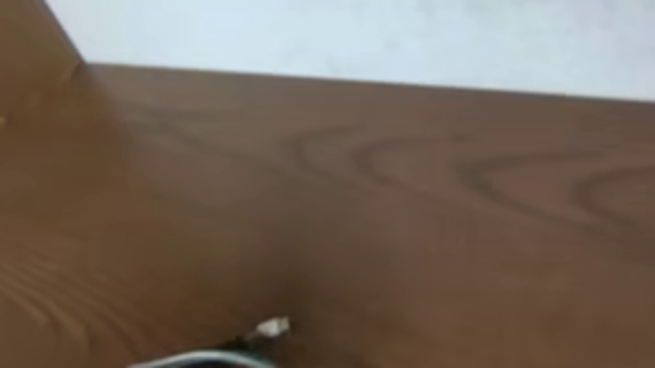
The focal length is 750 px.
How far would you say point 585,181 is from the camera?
0.507 meters

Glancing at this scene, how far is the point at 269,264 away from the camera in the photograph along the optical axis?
22.60 inches

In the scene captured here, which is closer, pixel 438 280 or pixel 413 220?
pixel 438 280

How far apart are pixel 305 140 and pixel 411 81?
0.115 meters

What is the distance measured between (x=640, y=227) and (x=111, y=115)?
0.655 meters

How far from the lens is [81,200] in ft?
2.539

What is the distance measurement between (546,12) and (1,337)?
0.510 metres

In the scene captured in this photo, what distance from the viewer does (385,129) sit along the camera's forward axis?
660 millimetres

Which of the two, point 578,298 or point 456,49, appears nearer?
point 578,298

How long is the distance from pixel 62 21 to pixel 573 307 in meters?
0.865

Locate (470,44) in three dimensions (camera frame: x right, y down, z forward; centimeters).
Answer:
(12.4, -11.9, 62.8)

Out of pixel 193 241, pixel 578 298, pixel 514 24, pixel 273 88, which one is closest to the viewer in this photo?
pixel 578 298

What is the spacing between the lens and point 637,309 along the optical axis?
1.336 ft

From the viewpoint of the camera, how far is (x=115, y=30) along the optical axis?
0.995 m

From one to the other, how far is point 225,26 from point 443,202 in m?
0.393

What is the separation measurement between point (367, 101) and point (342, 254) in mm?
208

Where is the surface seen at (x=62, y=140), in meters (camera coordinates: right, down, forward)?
(-0.306, -0.050, 0.913)

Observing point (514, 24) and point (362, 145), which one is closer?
point (514, 24)

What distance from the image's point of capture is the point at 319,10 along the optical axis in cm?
71.9

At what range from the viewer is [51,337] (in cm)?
61.0

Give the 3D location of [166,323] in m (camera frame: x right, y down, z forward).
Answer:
(-0.118, 0.104, 0.568)

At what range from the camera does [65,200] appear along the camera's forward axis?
78.7cm

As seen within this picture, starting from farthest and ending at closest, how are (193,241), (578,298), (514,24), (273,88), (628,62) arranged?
(273,88) > (193,241) > (514,24) > (628,62) > (578,298)
